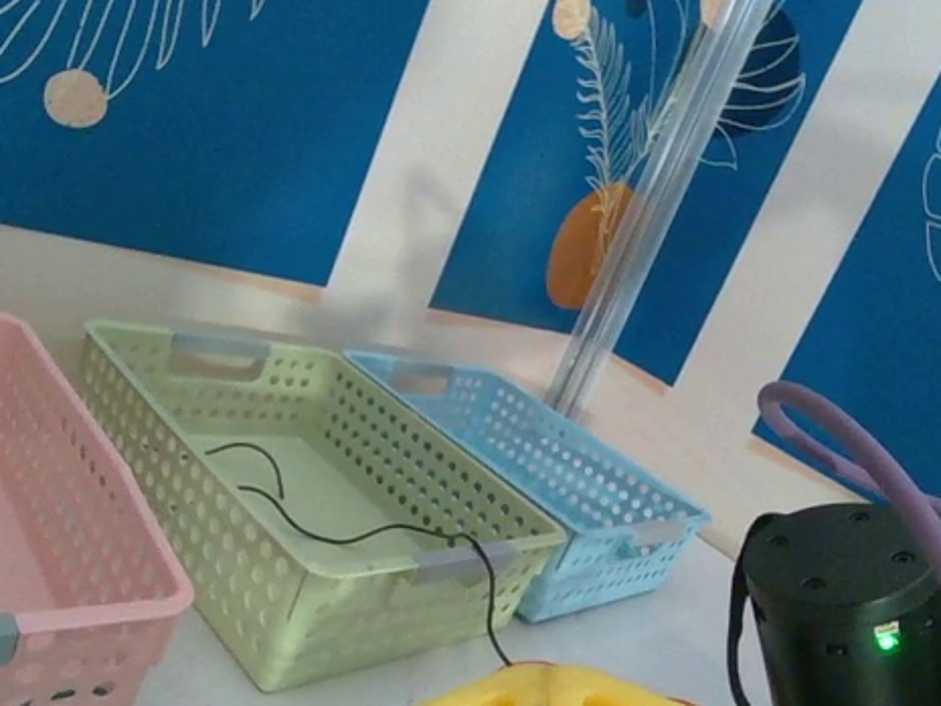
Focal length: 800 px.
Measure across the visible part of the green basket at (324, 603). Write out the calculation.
True size ≈ 31.0 cm
Opposite edges: (87, 324), (451, 643)
Size in the image = √((451 − 87)² + (643 − 324)²) = 484 px
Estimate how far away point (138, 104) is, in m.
0.512
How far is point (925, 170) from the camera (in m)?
0.790
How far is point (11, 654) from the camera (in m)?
0.258
